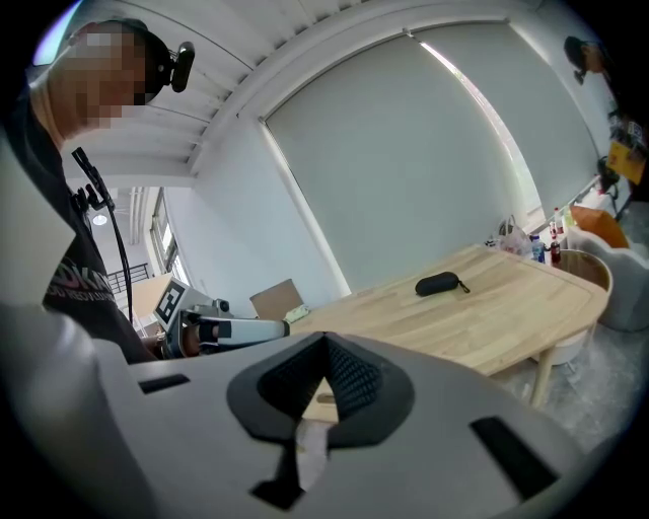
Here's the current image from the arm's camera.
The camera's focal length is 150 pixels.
Using depth, how far is pixel (307, 255) from pixel (355, 287)?
Answer:
Around 44.5 cm
Of pixel (221, 285) and pixel (309, 287), which lies nearer to the camera?
Answer:
Pixel (309, 287)
If I'm looking through this camera, how far away is pixel (221, 235)?
Answer:
Around 142.2 cm
Tell me the distance between pixel (221, 235) and pixel (309, 287).
Answer:
Around 110.3 cm
